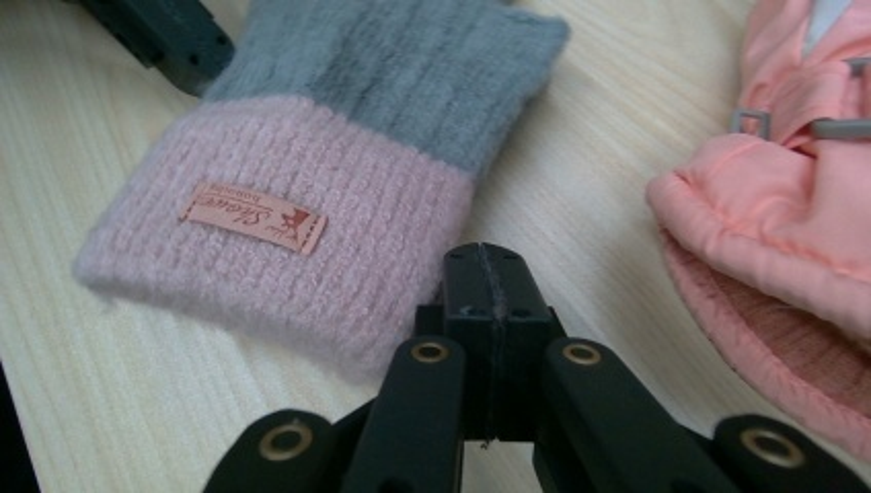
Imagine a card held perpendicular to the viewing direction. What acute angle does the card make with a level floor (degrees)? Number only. 21
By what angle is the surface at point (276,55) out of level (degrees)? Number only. 8
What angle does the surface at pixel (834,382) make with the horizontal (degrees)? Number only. 59
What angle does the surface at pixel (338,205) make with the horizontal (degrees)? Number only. 14
